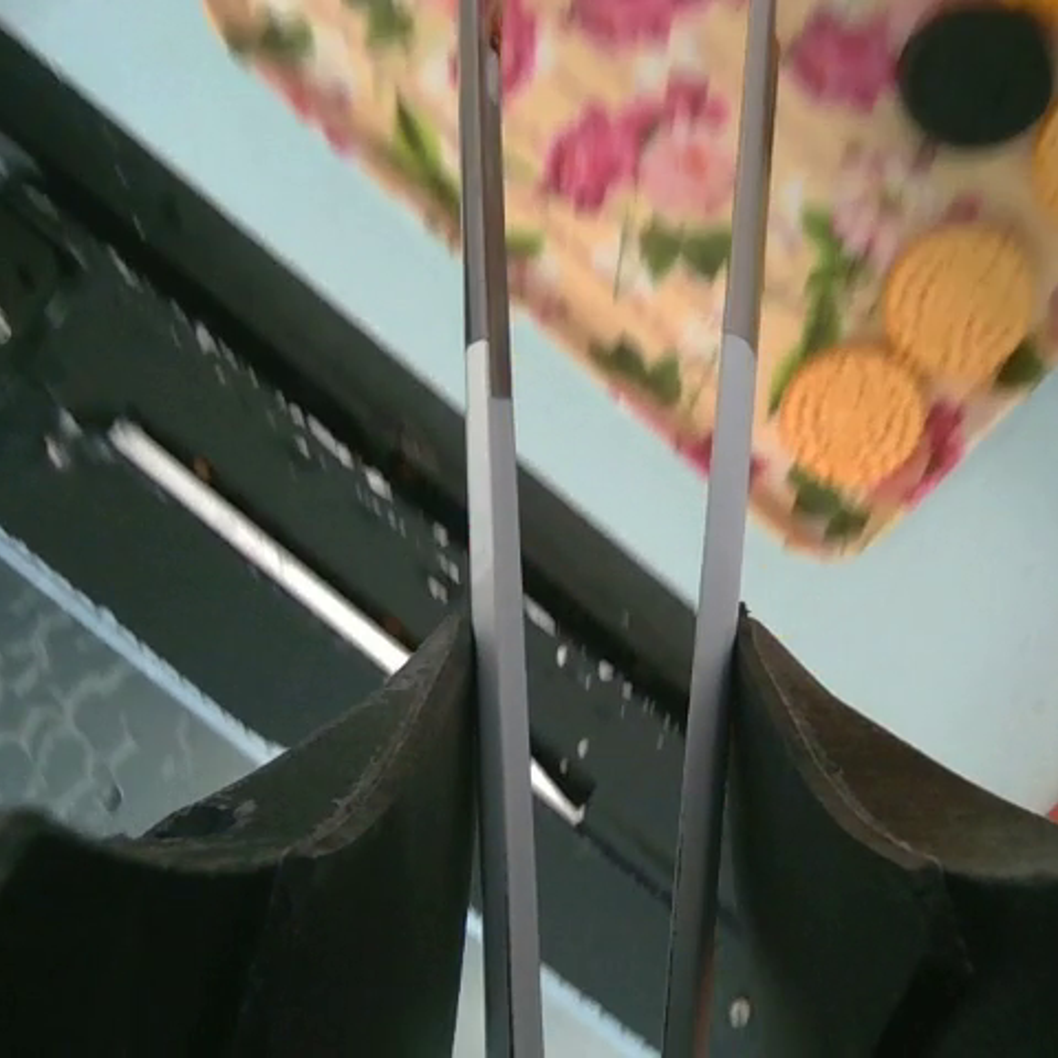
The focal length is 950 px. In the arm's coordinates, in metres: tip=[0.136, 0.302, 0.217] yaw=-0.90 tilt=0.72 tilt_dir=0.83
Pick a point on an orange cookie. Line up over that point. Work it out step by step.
Orange cookie: pixel (851, 413)
Spot straight below the gripper: (685, 475)
Offset right in the picture ≈ 0.056 m
Offset up in the picture ≈ 0.023 m
Picture right, in the arm's axes = (cos(yaw), sin(yaw)) = (cos(-0.90), sin(-0.90)) = (0.622, -0.783)
Picture up, in the arm's axes = (-sin(yaw), cos(yaw)) = (0.783, 0.622)
Move = offset right × picture right + offset up × picture up = 0.056 × (0.622, -0.783) + 0.023 × (0.783, 0.622) = (0.053, -0.030) m
Goal = tip + move = (0.136, 0.302) + (0.053, -0.030) = (0.189, 0.272) m
Length of the move = √(0.053² + (-0.030)²) = 0.061 m
Already lined up (within 0.02 m)? 0.061 ≥ 0.02, so no
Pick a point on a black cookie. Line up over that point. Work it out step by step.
Black cookie: pixel (975, 56)
Spot straight below the gripper: (685, 475)
Offset right in the picture ≈ 0.087 m
Offset up in the picture ≈ 0.132 m
Picture right, in the arm's axes = (cos(yaw), sin(yaw)) = (cos(-0.90), sin(-0.90)) = (0.622, -0.783)
Picture up, in the arm's axes = (-sin(yaw), cos(yaw)) = (0.783, 0.622)
Move = offset right × picture right + offset up × picture up = 0.087 × (0.622, -0.783) + 0.132 × (0.783, 0.622) = (0.157, 0.014) m
Goal = tip + move = (0.136, 0.302) + (0.157, 0.014) = (0.293, 0.316) m
Length of the move = √(0.157² + 0.014²) = 0.158 m
Already lined up (within 0.02 m)? 0.158 ≥ 0.02, so no
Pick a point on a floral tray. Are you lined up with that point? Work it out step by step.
Floral tray: pixel (624, 67)
Spot straight below the gripper: (685, 475)
Offset right in the picture ≈ -0.021 m
Offset up in the picture ≈ 0.135 m
Picture right, in the arm's axes = (cos(yaw), sin(yaw)) = (cos(-0.90), sin(-0.90)) = (0.622, -0.783)
Picture up, in the arm's axes = (-sin(yaw), cos(yaw)) = (0.783, 0.622)
Move = offset right × picture right + offset up × picture up = -0.021 × (0.622, -0.783) + 0.135 × (0.783, 0.622) = (0.093, 0.100) m
Goal = tip + move = (0.136, 0.302) + (0.093, 0.100) = (0.229, 0.402) m
Length of the move = √(0.093² + 0.100²) = 0.137 m
Lined up (within 0.02 m)? 0.137 ≥ 0.02, so no
